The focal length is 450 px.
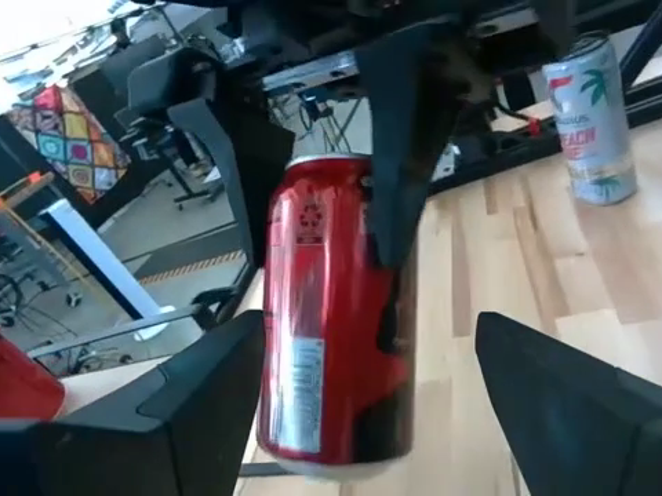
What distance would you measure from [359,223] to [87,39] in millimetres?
5863

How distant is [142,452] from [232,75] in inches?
7.08

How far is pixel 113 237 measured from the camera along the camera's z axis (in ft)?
16.16

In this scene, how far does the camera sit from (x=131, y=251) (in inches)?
165.97

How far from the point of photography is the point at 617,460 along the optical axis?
0.06 m

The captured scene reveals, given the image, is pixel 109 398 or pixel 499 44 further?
pixel 499 44

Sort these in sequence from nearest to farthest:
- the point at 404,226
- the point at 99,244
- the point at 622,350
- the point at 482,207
the point at 404,226 → the point at 622,350 → the point at 482,207 → the point at 99,244

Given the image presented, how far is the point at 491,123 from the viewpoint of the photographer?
0.66m

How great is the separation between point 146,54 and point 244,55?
4493 millimetres

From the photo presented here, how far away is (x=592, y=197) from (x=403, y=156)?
378mm

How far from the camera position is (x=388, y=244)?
0.16 metres

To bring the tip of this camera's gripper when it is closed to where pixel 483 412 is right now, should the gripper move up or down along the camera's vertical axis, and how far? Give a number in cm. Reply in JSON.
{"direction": "down", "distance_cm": 10.3}

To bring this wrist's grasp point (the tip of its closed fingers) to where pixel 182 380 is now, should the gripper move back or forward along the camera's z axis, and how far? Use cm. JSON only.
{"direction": "back", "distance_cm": 4.1}

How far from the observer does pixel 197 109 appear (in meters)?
0.19

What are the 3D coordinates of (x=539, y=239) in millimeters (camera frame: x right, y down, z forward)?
(213, -9, 455)

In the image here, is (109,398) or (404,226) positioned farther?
(404,226)

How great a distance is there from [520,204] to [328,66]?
40.3cm

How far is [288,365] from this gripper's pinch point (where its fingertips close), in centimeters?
6.1

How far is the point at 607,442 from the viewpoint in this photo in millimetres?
62

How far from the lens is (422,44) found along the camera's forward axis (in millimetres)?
136

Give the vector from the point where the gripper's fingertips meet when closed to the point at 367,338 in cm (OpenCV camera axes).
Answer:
(0.3, 1.2, 5.1)

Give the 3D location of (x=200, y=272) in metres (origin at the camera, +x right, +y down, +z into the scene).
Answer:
(-0.889, 0.165, 3.047)

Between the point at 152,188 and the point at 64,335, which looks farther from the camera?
the point at 152,188

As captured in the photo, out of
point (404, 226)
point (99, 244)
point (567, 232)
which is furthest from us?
point (99, 244)

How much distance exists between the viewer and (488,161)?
59.3 cm

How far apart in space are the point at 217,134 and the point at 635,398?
6.82 inches

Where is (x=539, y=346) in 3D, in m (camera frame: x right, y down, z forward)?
(0.039, 0.018, 0.083)
